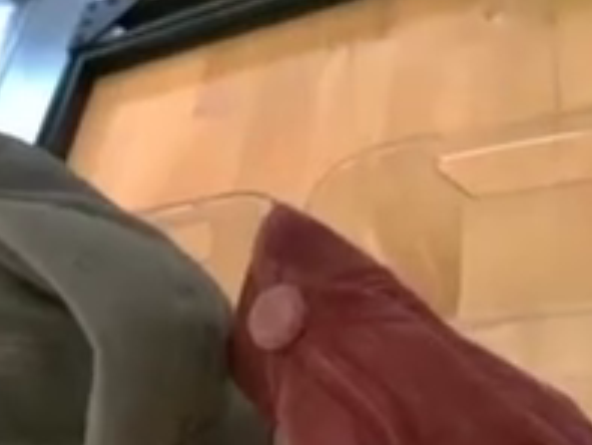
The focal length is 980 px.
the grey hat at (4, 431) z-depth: 30.1 cm
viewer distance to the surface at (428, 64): 62.2 cm
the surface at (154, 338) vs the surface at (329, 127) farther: the surface at (329, 127)
